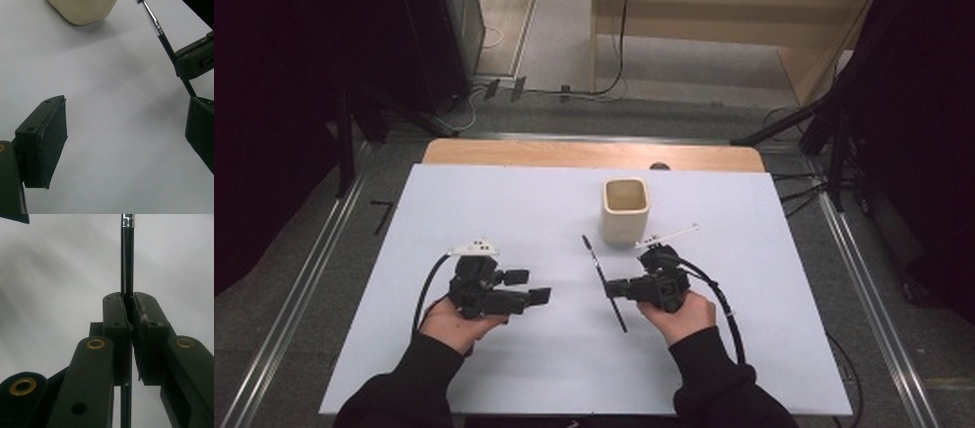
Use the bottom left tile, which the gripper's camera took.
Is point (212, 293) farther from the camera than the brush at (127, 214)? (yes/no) yes
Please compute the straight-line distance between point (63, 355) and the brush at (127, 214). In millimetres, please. roughly 154 millimetres
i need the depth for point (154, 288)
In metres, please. The depth is 0.177 metres.
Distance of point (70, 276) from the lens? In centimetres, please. Roughly 23.2 centimetres.
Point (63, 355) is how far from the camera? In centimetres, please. Roughly 20.8 centimetres.
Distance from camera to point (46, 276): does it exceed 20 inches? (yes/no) no
